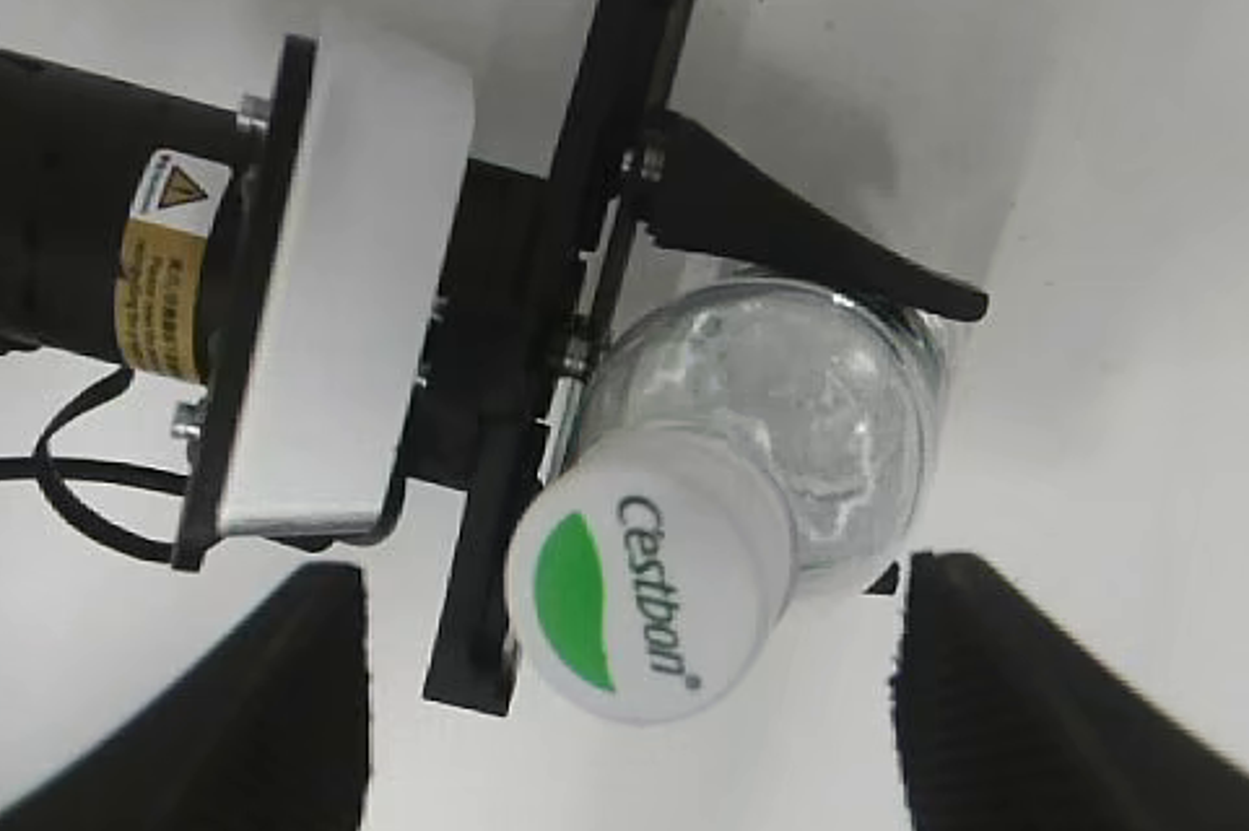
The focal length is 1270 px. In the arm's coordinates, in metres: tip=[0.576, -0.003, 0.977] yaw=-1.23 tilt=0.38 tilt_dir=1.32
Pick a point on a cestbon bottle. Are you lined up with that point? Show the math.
Cestbon bottle: at (814, 419)
Going straight down, the gripper lands at: (695, 570)
Error right in the image: about 0.003 m
Error up in the image: about 0.002 m
Image right, in the arm's axes = (cos(yaw), sin(yaw)) = (cos(-1.23), sin(-1.23)) = (0.334, -0.942)
Image up, in the arm's axes = (-sin(yaw), cos(yaw)) = (0.942, 0.334)
Move = error right * image right + error up * image up = 0.003 * (0.334, -0.942) + 0.002 * (0.942, 0.334) = (0.003, -0.002) m
Target = tip + move = (0.576, -0.003) + (0.003, -0.002) = (0.579, -0.005) m
Length of the move = sqrt(0.003^2 + (-0.002)^2) = 0.004 m
Lined up (within 0.02 m)? 0.004 < 0.02, so yes
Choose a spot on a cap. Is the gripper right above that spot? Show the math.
Cap: at (640, 577)
Going straight down, the gripper lands at: (695, 570)
Error right in the image: about -0.007 m
Error up in the image: about -0.001 m
Image right, in the arm's axes = (cos(yaw), sin(yaw)) = (cos(-1.23), sin(-1.23)) = (0.334, -0.942)
Image up, in the arm's axes = (-sin(yaw), cos(yaw)) = (0.942, 0.334)
Move = error right * image right + error up * image up = -0.007 * (0.334, -0.942) + (-0.001) * (0.942, 0.334) = (-0.003, 0.006) m
Target = tip + move = (0.576, -0.003) + (-0.003, 0.006) = (0.573, 0.003) m
Length of the move = sqrt((-0.003)^2 + 0.006^2) = 0.007 m
Lined up (within 0.02 m)? 0.007 < 0.02, so yes
